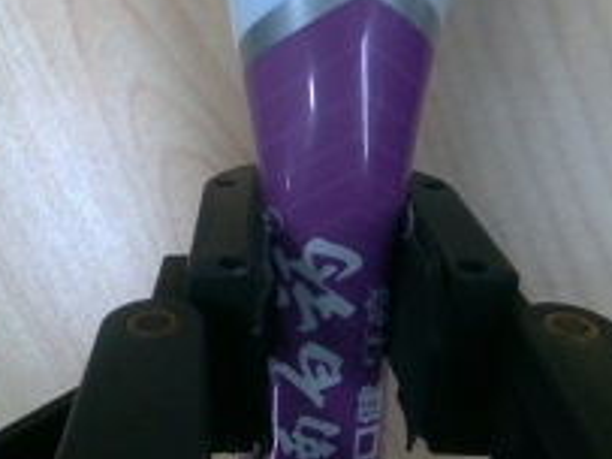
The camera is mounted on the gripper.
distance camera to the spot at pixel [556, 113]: 14.2 centimeters
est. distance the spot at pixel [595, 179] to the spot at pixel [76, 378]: 12.1 centimeters
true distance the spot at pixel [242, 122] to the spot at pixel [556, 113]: 6.7 centimeters
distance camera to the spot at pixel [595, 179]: 14.7 centimeters
